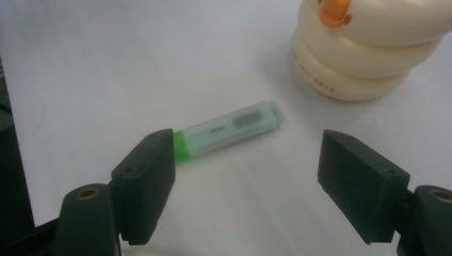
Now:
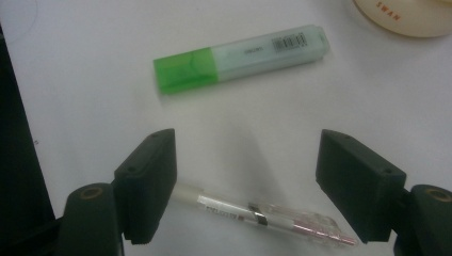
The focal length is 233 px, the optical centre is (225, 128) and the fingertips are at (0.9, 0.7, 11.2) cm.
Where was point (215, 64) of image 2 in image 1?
[187, 144]
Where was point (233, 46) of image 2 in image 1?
[201, 127]
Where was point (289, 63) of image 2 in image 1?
[250, 135]
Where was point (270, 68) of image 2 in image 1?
[234, 141]
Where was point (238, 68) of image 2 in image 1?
[206, 146]
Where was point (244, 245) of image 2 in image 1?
out of view
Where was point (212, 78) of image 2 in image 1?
[186, 156]
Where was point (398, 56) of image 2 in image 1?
[343, 117]
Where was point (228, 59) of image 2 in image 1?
[197, 139]
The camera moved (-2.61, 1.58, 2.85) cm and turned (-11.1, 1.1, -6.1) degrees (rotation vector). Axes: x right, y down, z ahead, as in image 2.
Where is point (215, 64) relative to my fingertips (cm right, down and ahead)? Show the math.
In image 1: (187, 144)
Lens distortion: small
With the camera's turn undone = (187, 144) rotated by (11.1, -1.1, 6.1) degrees = (183, 94)
Disparity in x = 183 - 215 = -32 px
Pixels from centre = 183 - 225 = -42 px
Depth = (focal length * move right - pixels from centre * move ahead) / disparity = (233 * (-2.61) - (-42) * 2.85) / (-32) = (-608.13 - (-119.7)) / (-32) = -488.43 / (-32) = 15.3 cm
Right of the camera = (x - centre x) * depth / focal length = (215 - 225) * 15.3 / 233 = -0.7 cm
Down from the camera = (y - centre y) * depth / focal length = (64 - 128) * 15.3 / 233 = -4.2 cm
Offset = (right, down, depth) - fingertips = (-0.7, -4.2, 15.3) - (0.9, 0.7, 11.2) = (-1.6, -4.9, 4.1) cm
Between the fingers? no
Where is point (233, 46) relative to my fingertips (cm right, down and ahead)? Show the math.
In image 1: (201, 127)
Lens distortion: small
With the camera's turn undone = (201, 127) rotated by (11.1, -1.1, 6.1) degrees = (199, 78)
Disparity in x = 199 - 233 = -34 px
Pixels from centre = 199 - 225 = -26 px
Depth = (focal length * move right - pixels from centre * move ahead) / disparity = (233 * (-2.61) - (-26) * 2.85) / (-34) = (-608.13 - (-74.1)) / (-34) = -534.03 / (-34) = 15.7 cm
Right of the camera = (x - centre x) * depth / focal length = (233 - 225) * 15.7 / 233 = 0.5 cm
Down from the camera = (y - centre y) * depth / focal length = (46 - 128) * 15.7 / 233 = -5.5 cm
Offset = (right, down, depth) - fingertips = (0.5, -5.5, 15.7) - (0.9, 0.7, 11.2) = (-0.4, -6.2, 4.5) cm
Between the fingers? no
